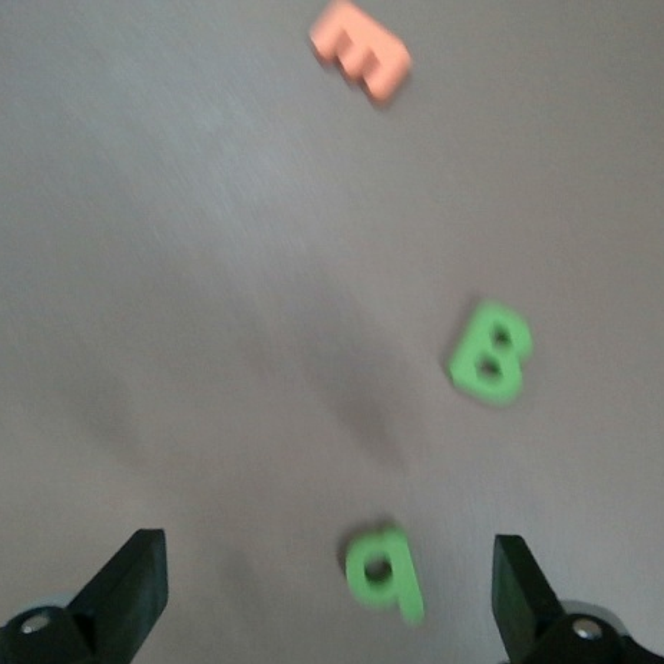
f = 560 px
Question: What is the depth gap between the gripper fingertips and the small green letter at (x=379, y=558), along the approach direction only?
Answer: 3.6 centimetres.

